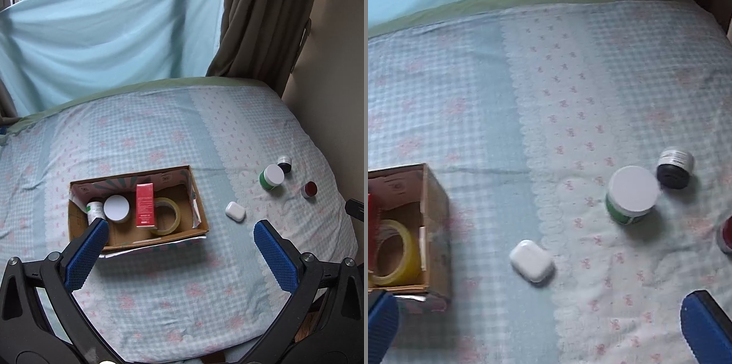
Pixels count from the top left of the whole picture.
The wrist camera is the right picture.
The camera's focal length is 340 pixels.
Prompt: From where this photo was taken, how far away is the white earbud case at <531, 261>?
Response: 45 cm

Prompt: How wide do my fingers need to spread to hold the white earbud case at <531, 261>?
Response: 6 cm

